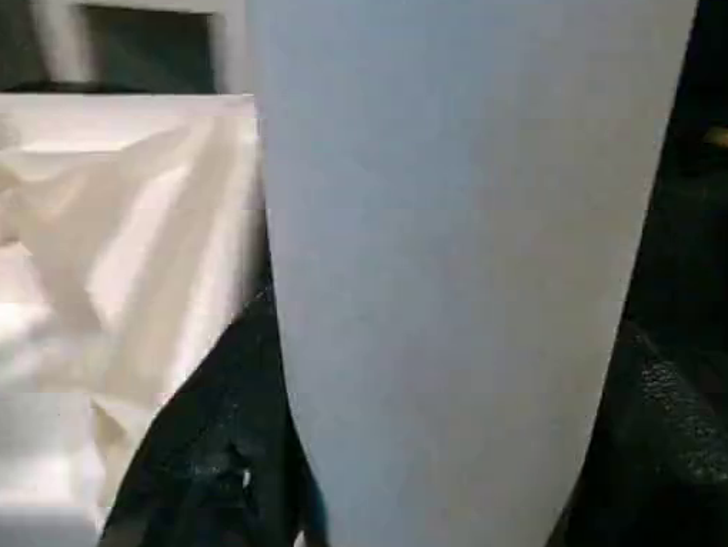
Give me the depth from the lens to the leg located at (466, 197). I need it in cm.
4.9 centimetres
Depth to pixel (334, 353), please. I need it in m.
0.061 metres
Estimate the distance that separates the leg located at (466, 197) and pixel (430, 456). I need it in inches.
1.2 inches
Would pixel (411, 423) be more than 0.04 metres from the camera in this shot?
Yes
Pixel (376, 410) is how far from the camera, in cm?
6.2 centimetres
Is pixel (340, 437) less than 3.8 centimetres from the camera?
No
